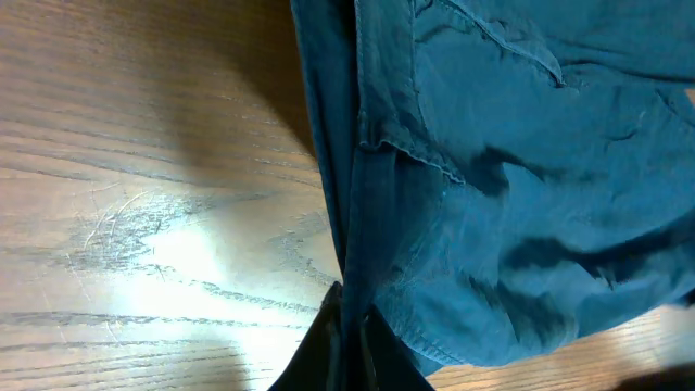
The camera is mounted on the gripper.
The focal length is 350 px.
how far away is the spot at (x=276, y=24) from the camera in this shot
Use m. about 0.192 meters
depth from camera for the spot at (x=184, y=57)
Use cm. about 17.9 centimeters
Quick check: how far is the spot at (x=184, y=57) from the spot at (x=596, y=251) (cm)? about 35.7 centimeters
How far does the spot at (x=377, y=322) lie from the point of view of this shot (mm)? about 78 millimeters
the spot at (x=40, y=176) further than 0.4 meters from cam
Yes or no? no
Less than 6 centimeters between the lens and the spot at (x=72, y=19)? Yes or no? no
